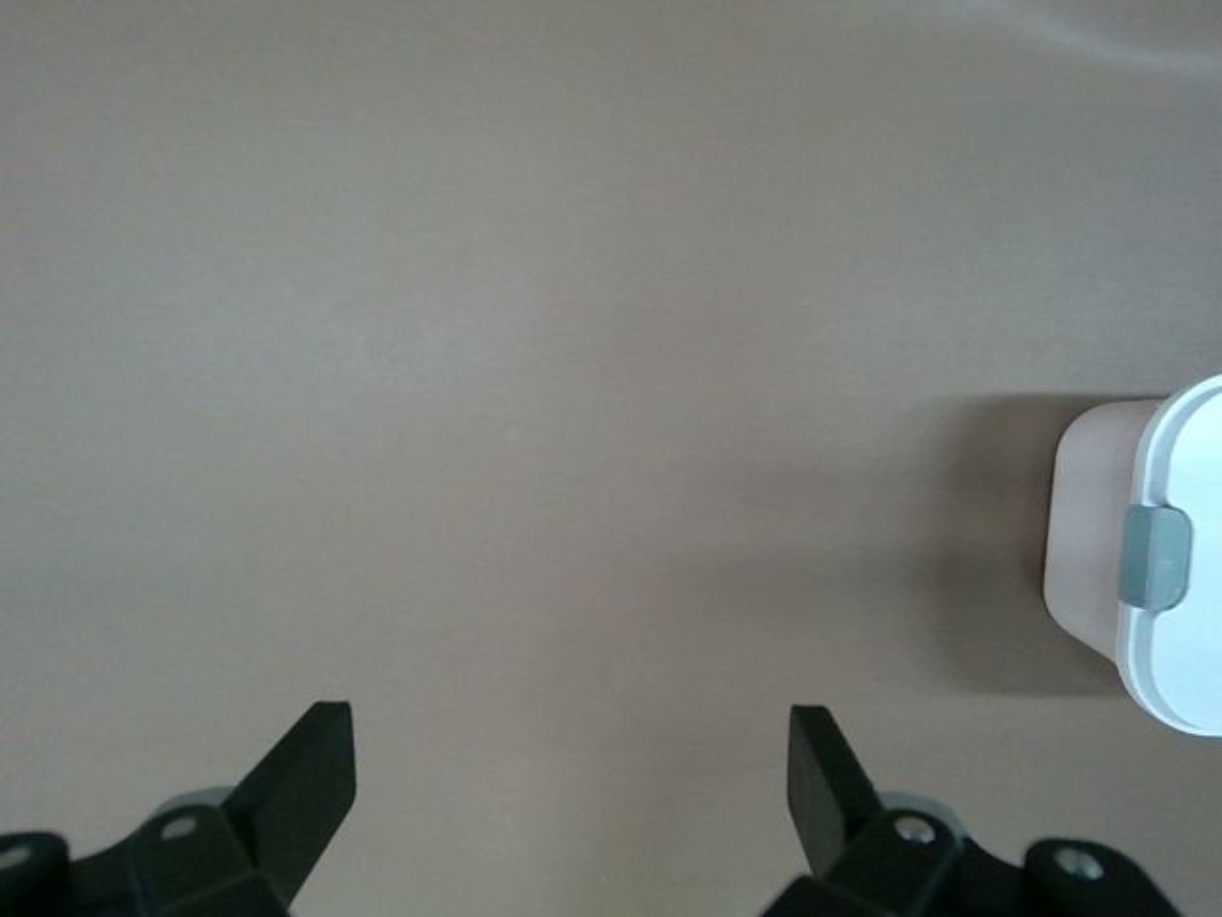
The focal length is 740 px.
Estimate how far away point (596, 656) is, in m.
0.625
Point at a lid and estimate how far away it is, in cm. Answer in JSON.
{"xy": [1169, 650], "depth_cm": 47.4}
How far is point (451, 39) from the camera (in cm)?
57.3
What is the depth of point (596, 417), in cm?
60.5
